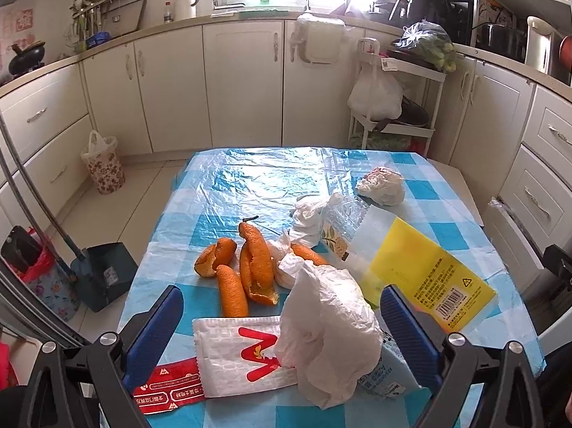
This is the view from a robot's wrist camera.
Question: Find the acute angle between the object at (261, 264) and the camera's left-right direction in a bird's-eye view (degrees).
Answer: 72 deg

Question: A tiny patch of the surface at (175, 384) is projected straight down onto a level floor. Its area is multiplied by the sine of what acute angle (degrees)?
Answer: 88 deg

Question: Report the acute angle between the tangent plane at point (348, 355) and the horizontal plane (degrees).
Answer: 67 deg

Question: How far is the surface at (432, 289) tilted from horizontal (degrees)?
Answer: 64 deg

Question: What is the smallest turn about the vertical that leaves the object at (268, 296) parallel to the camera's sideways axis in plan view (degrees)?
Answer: 57 deg

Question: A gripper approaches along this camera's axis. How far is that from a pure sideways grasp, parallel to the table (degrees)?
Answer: 41 deg

